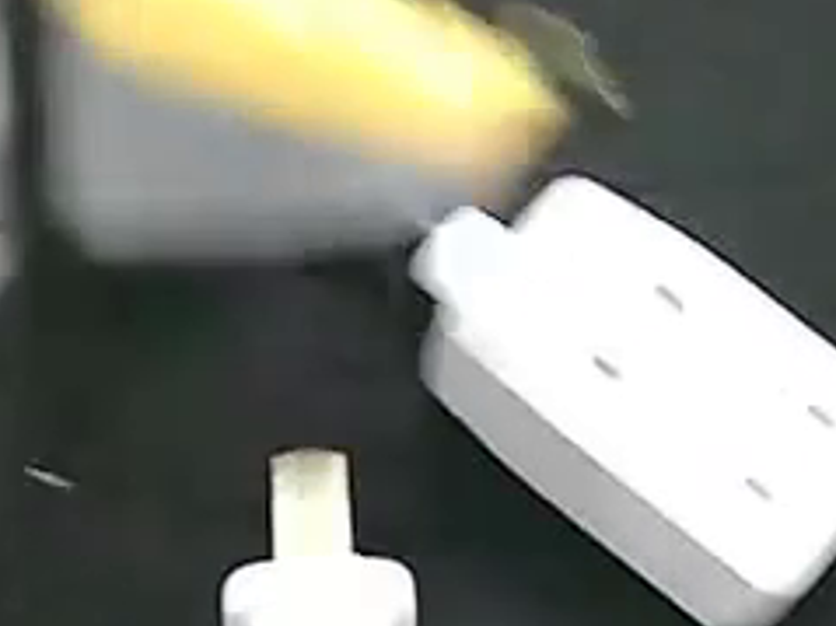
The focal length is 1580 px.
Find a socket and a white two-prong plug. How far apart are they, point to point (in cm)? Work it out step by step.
Socket: at (680, 400), depth ≈ 16.7 cm
White two-prong plug: at (316, 624), depth ≈ 12.3 cm
Offset in the image plane ≈ 4.0 cm
Depth offset = 16.7 − 12.3 = 4.4 cm
Straight-line distance = √(offset in the image plane² + depth offset²) = √(4.0² + 4.4²) = 5.9 cm
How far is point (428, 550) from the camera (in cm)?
18.0
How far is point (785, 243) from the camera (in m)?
0.198
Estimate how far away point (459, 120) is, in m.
0.135
